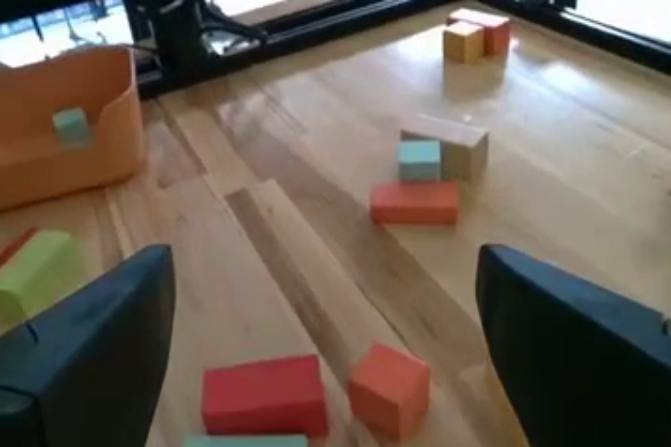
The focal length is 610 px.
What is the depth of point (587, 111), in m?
0.515
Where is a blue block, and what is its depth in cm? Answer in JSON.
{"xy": [72, 128], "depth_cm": 57.9}
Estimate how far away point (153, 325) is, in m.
0.092
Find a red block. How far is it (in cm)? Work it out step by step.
Pixel: (265, 397)
Opposite edges: (203, 396), (324, 396)
Span in pixels = 324 − 203 = 121 px
Physical span ≈ 5.9 cm
Depth = focal length × physical span / span in pixels = 610 × 5.9 / 121 = 29.7 cm
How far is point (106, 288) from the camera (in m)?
0.087
